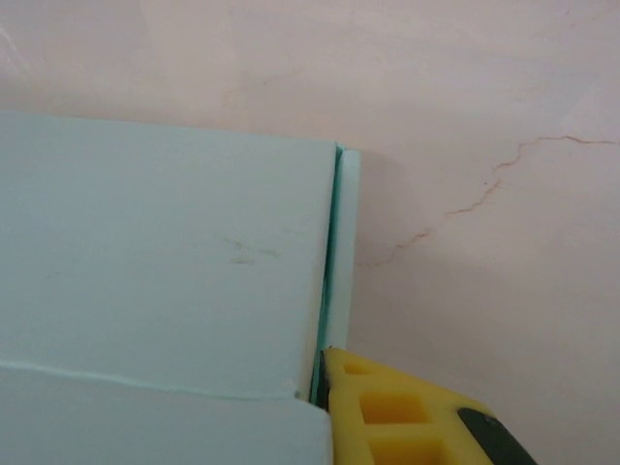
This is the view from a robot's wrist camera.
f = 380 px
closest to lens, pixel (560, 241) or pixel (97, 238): pixel (97, 238)
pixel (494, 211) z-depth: 16.6 centimetres
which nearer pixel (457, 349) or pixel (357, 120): pixel (457, 349)
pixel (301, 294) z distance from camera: 9.4 centimetres
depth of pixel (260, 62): 21.2 centimetres
